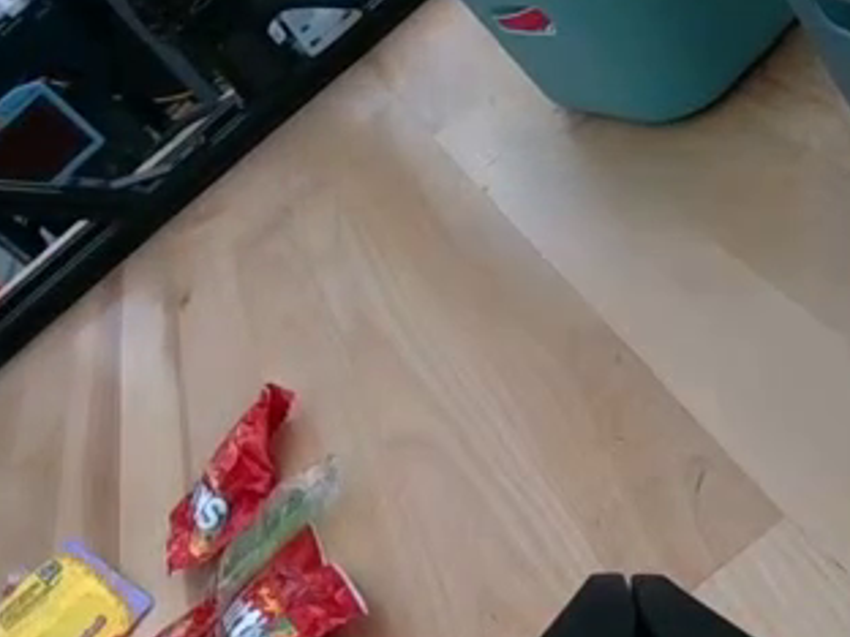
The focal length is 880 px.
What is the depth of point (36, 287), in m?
0.720
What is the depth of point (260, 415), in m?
0.385
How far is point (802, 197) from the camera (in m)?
0.299
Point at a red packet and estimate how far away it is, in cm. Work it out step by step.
Location: (211, 513)
Edge pixels: (173, 569), (293, 400)
Size in the image = sqrt((293 - 173)^2 + (569 - 400)^2) = 207 px
True size ≈ 9.0 cm
Depth = focal length * true size / size in the image = 880 * 9.0 / 207 = 38.3 cm
